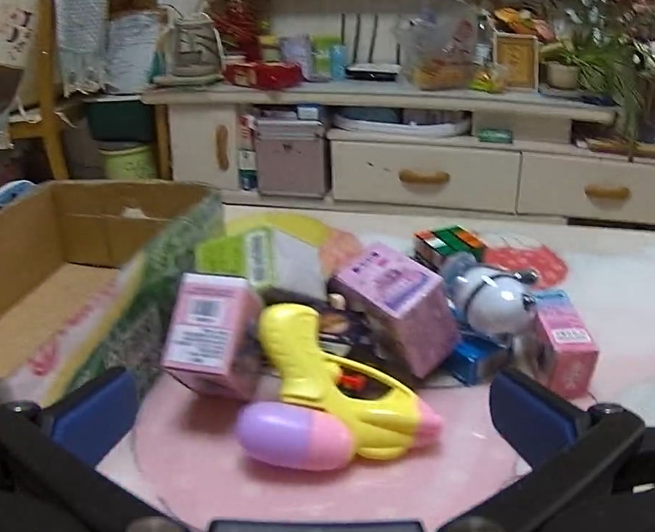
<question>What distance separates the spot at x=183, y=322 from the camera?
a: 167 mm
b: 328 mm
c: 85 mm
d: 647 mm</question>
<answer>b</answer>
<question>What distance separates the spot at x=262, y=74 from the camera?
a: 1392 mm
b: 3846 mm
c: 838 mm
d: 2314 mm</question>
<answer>a</answer>
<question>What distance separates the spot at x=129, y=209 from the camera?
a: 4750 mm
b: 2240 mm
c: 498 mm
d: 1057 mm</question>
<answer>c</answer>
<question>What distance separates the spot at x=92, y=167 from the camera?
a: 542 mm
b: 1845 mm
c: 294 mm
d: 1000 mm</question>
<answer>b</answer>
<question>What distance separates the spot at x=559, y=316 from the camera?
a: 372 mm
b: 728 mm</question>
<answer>a</answer>
